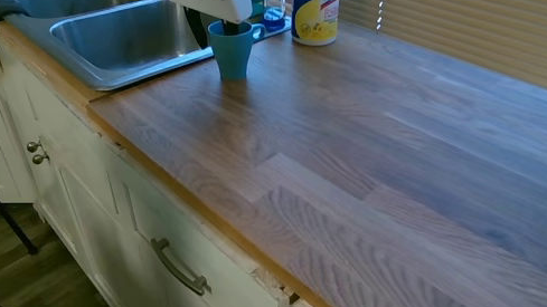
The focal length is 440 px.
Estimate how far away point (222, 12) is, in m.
0.757
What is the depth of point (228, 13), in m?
0.746
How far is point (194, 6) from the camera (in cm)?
80.1
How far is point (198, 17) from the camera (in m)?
0.847
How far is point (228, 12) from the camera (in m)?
0.744
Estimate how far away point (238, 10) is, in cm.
72.7
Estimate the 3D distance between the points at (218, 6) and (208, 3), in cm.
2.6
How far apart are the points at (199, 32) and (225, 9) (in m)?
0.137
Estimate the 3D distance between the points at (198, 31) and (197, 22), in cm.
1.9
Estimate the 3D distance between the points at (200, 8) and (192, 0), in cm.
2.1
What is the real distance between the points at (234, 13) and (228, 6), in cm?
1.7
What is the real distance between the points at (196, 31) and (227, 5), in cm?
14.8
